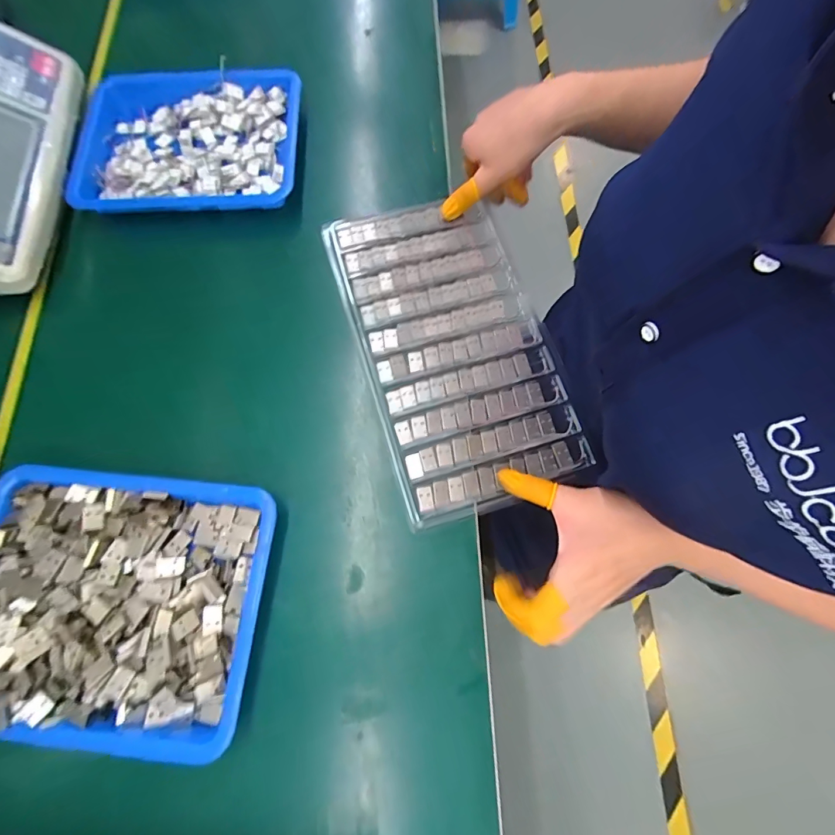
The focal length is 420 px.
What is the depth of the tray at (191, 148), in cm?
41.7
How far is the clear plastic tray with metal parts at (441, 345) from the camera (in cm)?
36.2
